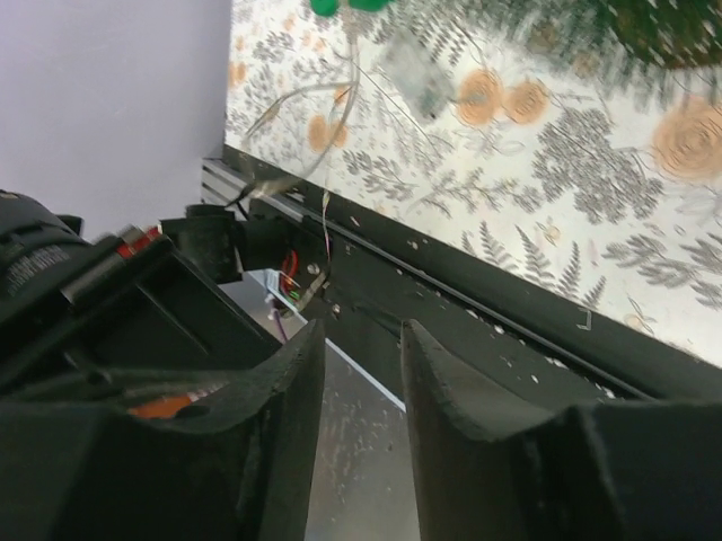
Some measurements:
(1) Is the point at column 178, row 342 or the point at column 657, row 346 the nearer one?
Solution: The point at column 178, row 342.
(2) Tell me the distance between the camera and the point at column 119, row 62.
Solution: 63.7 centimeters.
(3) Looking at this photo, is the point at column 571, row 213 or the point at column 173, row 212 farther from where the picture was taken?
Solution: The point at column 173, row 212.
(4) please estimate depth for the point at column 665, row 198
Solution: 24.2 centimeters.
(5) How far does the point at column 640, row 20 lie from the point of view of this shot?
Solution: 24.1 centimeters.
(6) What is the Euclidean distance between the point at column 119, row 62 and the point at column 665, row 198?
Solution: 71.0 centimeters.
